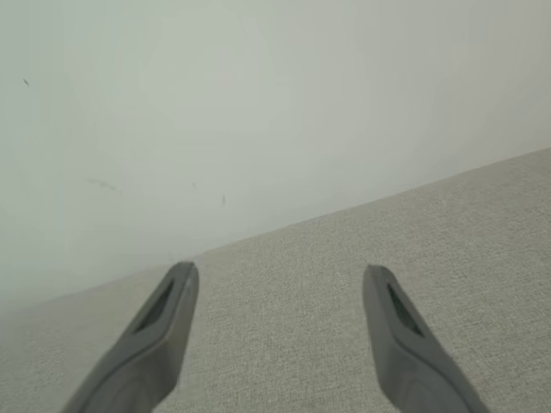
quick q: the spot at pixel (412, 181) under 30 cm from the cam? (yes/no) No
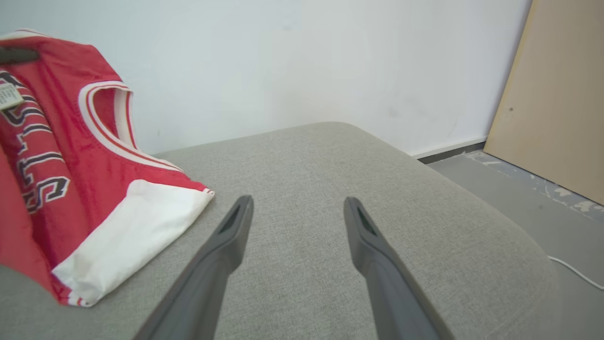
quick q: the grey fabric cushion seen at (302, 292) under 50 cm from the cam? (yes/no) Yes
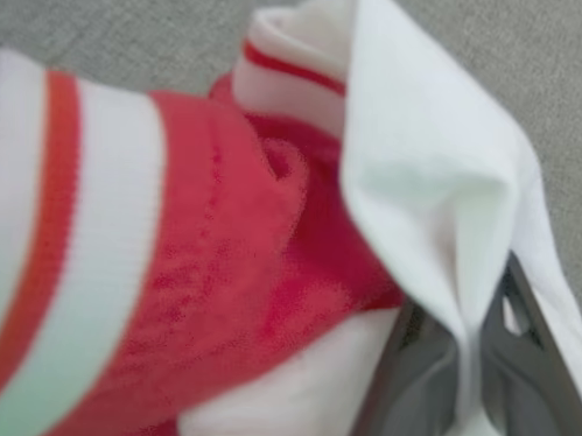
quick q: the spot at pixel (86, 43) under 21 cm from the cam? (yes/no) Yes
